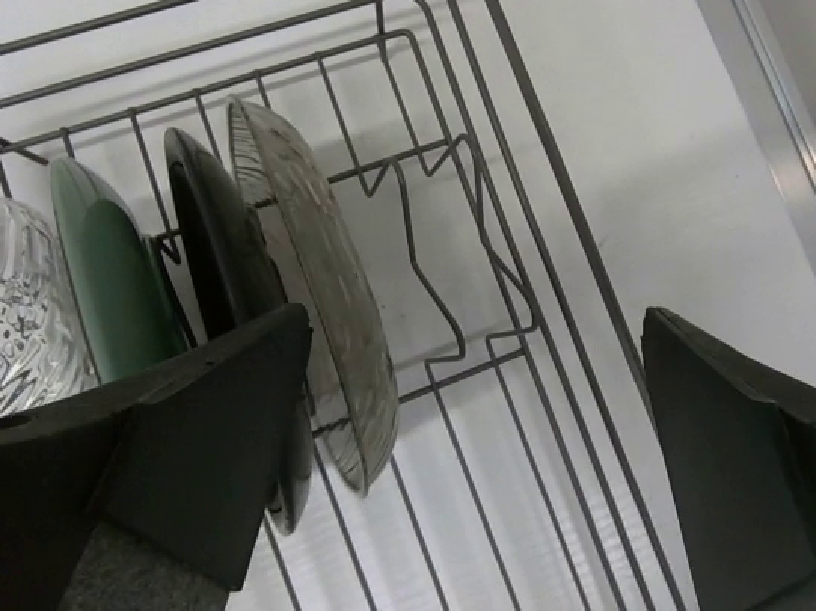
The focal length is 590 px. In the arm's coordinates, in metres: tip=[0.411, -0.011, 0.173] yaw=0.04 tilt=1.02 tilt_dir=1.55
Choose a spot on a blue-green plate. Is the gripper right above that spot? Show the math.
Blue-green plate: pixel (104, 285)
Spot straight below the gripper: (458, 325)
Error right in the picture ≈ -0.099 m
Error up in the picture ≈ 0.008 m
Picture right, in the arm's axes = (cos(yaw), sin(yaw)) = (cos(0.04), sin(0.04)) = (0.999, 0.040)
Picture up, in the arm's axes = (-sin(yaw), cos(yaw)) = (-0.040, 0.999)
Move = error right * picture right + error up * picture up = -0.099 * (0.999, 0.040) + 0.008 * (-0.040, 0.999) = (-0.099, 0.004) m
New position = tip + move = (0.411, -0.011) + (-0.099, 0.004) = (0.312, -0.007) m
Distance to move = sqrt((-0.099)^2 + 0.004^2) = 0.099 m
Lined up (within 0.02 m)? 0.099 >= 0.02, so no
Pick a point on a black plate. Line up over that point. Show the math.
Black plate: pixel (213, 242)
Spot straight below the gripper: (458, 325)
Error right in the picture ≈ -0.071 m
Error up in the picture ≈ 0.021 m
Picture right, in the arm's axes = (cos(yaw), sin(yaw)) = (cos(0.04), sin(0.04)) = (0.999, 0.040)
Picture up, in the arm's axes = (-sin(yaw), cos(yaw)) = (-0.040, 0.999)
Move = error right * picture right + error up * picture up = -0.071 * (0.999, 0.040) + 0.021 * (-0.040, 0.999) = (-0.072, 0.018) m
New position = tip + move = (0.411, -0.011) + (-0.072, 0.018) = (0.339, 0.007) m
Distance to move = sqrt((-0.072)^2 + 0.018^2) = 0.074 m
Lined up before the move (within 0.02 m)? 0.074 >= 0.02, so no
